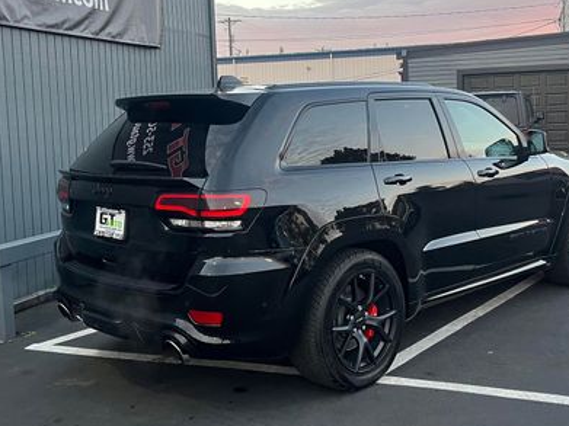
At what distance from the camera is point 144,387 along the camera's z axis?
414 centimetres

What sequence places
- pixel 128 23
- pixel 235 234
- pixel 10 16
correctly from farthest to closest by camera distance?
pixel 128 23, pixel 10 16, pixel 235 234

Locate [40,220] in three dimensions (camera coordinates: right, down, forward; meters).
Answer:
(-2.18, 0.06, 6.19)

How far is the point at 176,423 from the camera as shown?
3.66 meters

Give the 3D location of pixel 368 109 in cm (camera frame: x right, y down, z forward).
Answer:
(53, -64, 418)

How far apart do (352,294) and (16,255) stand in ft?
8.63

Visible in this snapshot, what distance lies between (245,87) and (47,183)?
3002mm

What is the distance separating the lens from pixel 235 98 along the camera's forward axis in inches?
144

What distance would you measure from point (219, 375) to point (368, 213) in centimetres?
140

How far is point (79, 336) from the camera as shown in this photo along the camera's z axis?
5.13 metres

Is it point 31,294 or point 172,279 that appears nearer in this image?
point 172,279

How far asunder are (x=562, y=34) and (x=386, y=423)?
15381 mm

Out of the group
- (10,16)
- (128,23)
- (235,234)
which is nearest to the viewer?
(235,234)

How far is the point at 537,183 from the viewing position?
530 cm

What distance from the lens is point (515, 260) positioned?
16.9 ft

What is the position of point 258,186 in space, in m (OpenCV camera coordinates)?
(-0.13, -0.13, 3.41)

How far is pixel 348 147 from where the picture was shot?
396 centimetres

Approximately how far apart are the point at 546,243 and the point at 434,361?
1725mm

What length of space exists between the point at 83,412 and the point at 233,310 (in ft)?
3.71

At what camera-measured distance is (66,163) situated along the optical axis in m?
6.46

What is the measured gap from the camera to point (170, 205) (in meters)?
3.42

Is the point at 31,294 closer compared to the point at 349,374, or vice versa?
the point at 349,374

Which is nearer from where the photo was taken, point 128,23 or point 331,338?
point 331,338
